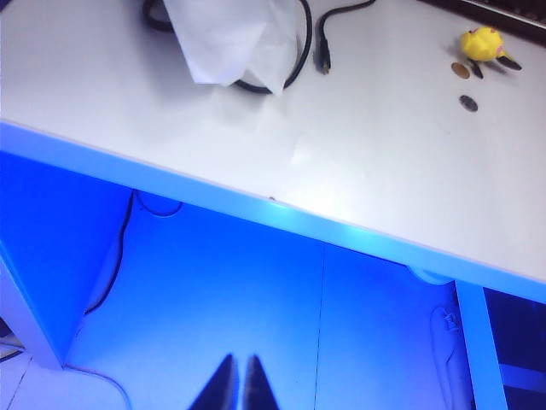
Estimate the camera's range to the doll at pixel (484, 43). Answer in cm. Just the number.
36.8
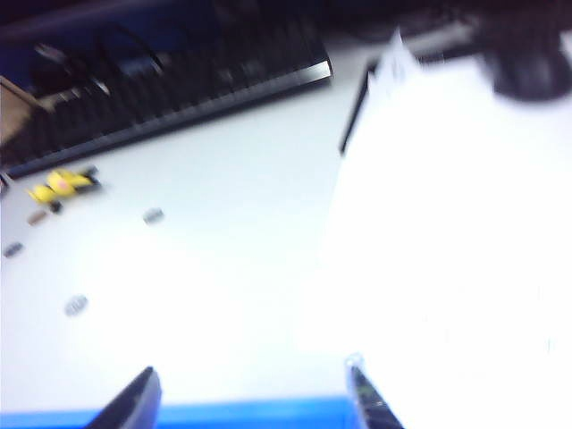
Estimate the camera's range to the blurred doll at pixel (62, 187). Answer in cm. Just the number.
44.0
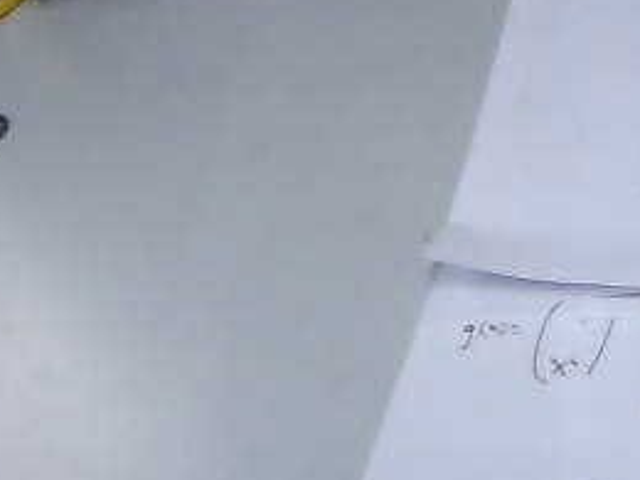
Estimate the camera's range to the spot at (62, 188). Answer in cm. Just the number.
35.2
